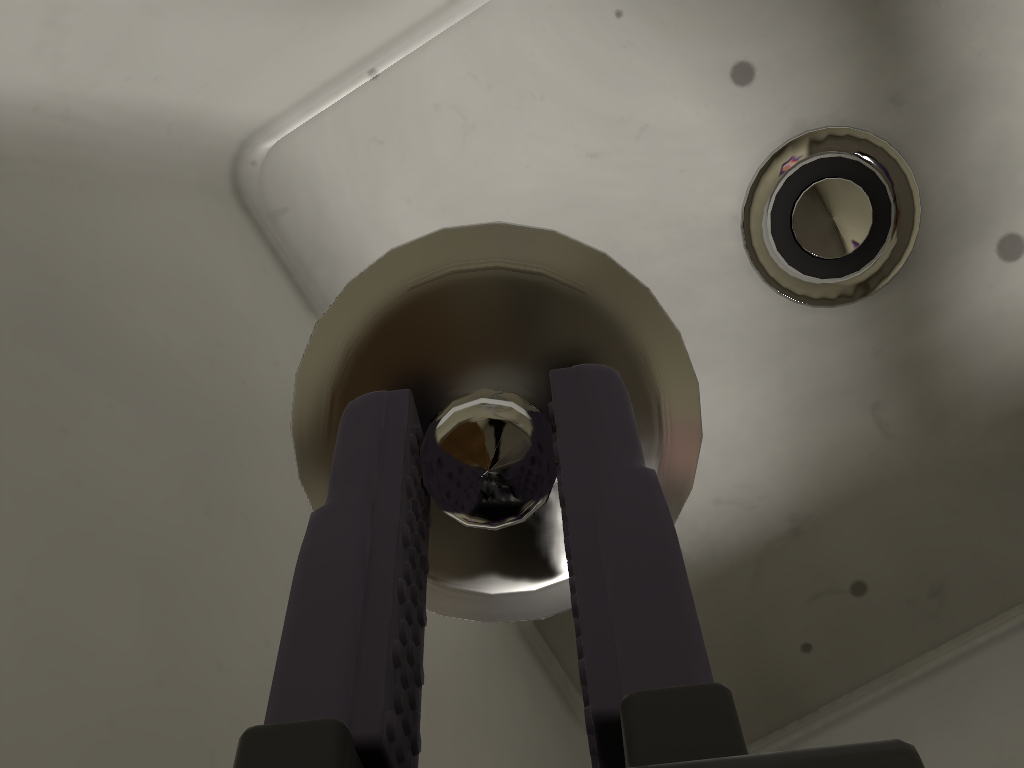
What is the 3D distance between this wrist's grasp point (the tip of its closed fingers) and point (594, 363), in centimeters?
1.9

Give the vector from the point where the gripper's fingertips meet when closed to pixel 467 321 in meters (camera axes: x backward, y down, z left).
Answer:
(-0.005, -0.015, 0.003)

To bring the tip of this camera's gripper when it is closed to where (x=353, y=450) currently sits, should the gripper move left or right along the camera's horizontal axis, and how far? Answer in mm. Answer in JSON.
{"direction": "left", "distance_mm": 18}

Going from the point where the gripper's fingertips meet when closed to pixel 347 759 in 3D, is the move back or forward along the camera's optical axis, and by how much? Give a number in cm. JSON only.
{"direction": "back", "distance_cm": 5.0}

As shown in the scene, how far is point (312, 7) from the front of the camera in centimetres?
33.9

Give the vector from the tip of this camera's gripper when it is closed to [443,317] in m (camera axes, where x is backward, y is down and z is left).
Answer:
(-0.005, -0.016, 0.007)

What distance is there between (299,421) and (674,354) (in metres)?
0.062

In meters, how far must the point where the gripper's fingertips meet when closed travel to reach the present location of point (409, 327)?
0.020

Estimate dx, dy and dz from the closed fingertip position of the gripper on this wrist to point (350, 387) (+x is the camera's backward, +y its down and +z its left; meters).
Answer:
(-0.007, -0.005, 0.022)

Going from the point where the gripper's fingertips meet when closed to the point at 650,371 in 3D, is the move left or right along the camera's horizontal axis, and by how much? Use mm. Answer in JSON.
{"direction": "right", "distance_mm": 26}

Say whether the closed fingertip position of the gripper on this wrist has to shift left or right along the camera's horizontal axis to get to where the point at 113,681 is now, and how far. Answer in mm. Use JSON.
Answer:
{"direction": "left", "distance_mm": 90}

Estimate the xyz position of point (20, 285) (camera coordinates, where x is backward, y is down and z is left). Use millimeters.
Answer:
(-248, -28, 141)

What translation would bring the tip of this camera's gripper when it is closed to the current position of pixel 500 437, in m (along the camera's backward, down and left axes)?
(0.012, 0.002, -0.002)

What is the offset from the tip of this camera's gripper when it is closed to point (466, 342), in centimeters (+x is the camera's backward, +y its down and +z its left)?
(-0.5, -1.2, 0.4)

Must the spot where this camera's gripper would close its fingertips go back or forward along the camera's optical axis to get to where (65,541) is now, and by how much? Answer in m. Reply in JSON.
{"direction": "forward", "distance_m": 0.081}

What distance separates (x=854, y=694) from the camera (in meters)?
0.489

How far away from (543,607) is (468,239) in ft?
0.205

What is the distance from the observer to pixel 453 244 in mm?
135

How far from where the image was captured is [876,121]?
0.432 metres

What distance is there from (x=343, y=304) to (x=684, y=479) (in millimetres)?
62
